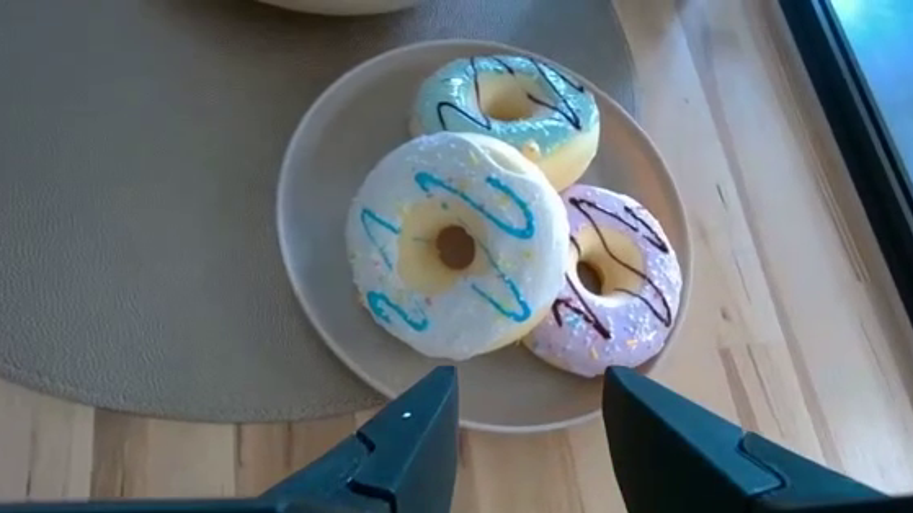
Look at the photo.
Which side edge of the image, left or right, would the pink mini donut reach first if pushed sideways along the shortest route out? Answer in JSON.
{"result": "right"}
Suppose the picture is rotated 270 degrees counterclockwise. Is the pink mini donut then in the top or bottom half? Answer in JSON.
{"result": "bottom"}
